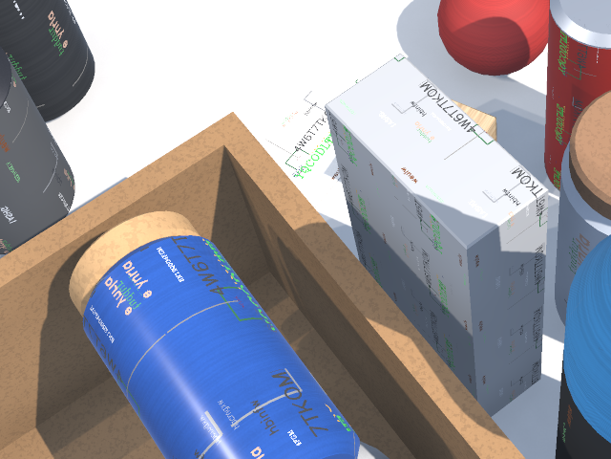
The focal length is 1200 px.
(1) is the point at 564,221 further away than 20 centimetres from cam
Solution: yes
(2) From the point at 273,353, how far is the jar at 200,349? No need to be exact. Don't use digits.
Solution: three centimetres
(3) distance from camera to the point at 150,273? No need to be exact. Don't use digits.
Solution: forty-eight centimetres
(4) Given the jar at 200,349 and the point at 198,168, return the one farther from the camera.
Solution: the point at 198,168
